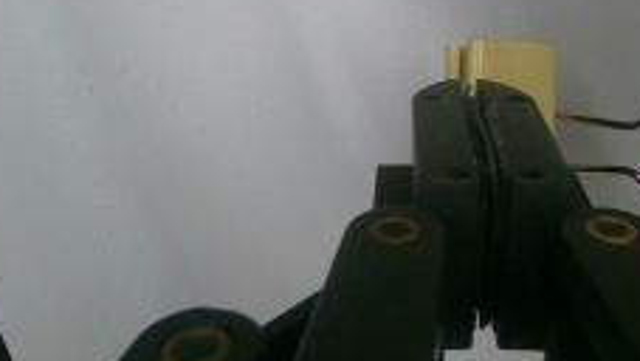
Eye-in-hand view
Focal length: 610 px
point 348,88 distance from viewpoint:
0.170m.
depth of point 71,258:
0.184m.
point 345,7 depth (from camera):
0.170m.
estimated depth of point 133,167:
0.181m.
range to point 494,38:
0.162m.
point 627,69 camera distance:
0.155m.
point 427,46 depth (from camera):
0.166m.
